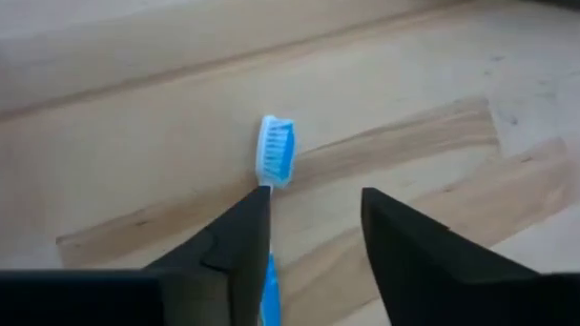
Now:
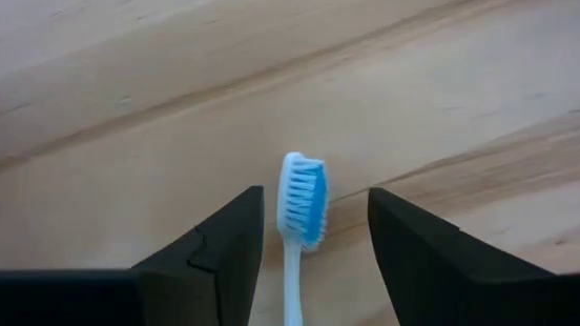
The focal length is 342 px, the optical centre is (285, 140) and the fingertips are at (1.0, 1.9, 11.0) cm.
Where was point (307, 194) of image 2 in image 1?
[280, 144]
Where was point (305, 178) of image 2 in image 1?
[279, 133]
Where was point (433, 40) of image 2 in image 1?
[367, 44]
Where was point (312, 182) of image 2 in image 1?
[284, 136]
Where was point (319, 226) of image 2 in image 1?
[288, 169]
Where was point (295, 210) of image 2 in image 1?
[271, 157]
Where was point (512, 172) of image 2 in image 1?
[418, 141]
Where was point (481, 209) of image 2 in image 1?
[397, 167]
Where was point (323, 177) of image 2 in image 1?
[292, 132]
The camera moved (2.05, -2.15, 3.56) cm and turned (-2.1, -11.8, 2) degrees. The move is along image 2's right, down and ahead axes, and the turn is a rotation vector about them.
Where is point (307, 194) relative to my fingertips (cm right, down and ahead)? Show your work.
Match in image 1: (280, 144)
Lens distortion: small
Corrected for the turn = (280, 144) rotated by (2.1, 11.8, -2) degrees = (351, 130)
Disparity in y = 130 - 194 = -64 px
Pixels from centre = 130 - 140 = -10 px
Depth = (focal length · move down - pixels from centre · move ahead) / disparity = (342 · (-2.15) - (-10) · 3.56) / (-64) = (-735.3 - (-35.6)) / (-64) = -699.7 / (-64) = 10.9 cm
Right of the camera = (x - centre x) · depth / focal length = (307 - 285) · 10.9 / 342 = 0.7 cm
Down from the camera = (y - centre y) · depth / focal length = (194 - 140) · 10.9 / 342 = 1.7 cm
Offset = (right, down, depth) - fingertips = (0.7, 1.7, 10.9) - (1.0, 1.9, 11.0) = (-0.3, -0.2, -0.1) cm
Would closing now pinch that exact spot? yes
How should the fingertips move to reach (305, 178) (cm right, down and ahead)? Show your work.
Match in image 1: (279, 133)
Lens distortion: small
Corrected for the turn = (279, 133) rotated by (2.1, 11.8, -2) degrees = (350, 119)
Disparity in y = 119 - 178 = -59 px
Pixels from centre = 119 - 140 = -21 px
Depth = (focal length · move down - pixels from centre · move ahead) / disparity = (342 · (-2.15) - (-21) · 3.56) / (-59) = (-735.3 - (-74.76)) / (-59) = -660.54 / (-59) = 11.2 cm
Right of the camera = (x - centre x) · depth / focal length = (305 - 285) · 11.2 / 342 = 0.7 cm
Down from the camera = (y - centre y) · depth / focal length = (178 - 140) · 11.2 / 342 = 1.2 cm
Offset = (right, down, depth) - fingertips = (0.7, 1.2, 11.2) - (1.0, 1.9, 11.0) = (-0.3, -0.7, 0.2) cm
Would closing now pinch that exact spot? yes
